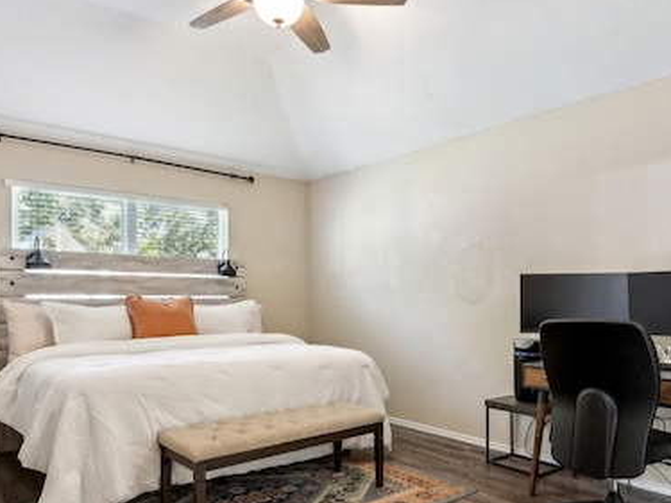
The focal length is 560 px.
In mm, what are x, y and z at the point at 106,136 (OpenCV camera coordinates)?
(-1820, -895, 4675)

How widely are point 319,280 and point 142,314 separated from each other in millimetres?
1967

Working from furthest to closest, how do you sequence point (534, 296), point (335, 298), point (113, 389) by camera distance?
1. point (335, 298)
2. point (534, 296)
3. point (113, 389)

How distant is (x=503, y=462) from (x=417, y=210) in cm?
207

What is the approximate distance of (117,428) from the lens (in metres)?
2.69

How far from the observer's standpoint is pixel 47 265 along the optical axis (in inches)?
169

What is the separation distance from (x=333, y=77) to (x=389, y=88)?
458 mm

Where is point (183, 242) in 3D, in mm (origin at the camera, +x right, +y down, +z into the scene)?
(-1363, -63, 5151)

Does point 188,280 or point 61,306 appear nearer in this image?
point 61,306

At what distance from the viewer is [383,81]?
413 centimetres

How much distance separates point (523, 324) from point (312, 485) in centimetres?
163

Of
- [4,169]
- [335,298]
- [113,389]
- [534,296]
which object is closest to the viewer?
[113,389]

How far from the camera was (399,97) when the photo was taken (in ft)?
13.7

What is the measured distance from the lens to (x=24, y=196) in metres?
4.42

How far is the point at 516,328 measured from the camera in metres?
3.79

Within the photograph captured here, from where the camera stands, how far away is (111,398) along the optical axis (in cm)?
272

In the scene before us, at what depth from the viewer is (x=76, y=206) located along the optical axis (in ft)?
15.2

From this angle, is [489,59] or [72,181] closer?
[489,59]

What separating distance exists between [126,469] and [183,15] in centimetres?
277

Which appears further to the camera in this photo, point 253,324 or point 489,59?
point 253,324

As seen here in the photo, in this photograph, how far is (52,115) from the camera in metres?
4.33

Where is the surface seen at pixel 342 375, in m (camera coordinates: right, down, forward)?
(0.05, 0.81, 3.58)

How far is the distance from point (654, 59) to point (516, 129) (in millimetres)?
972
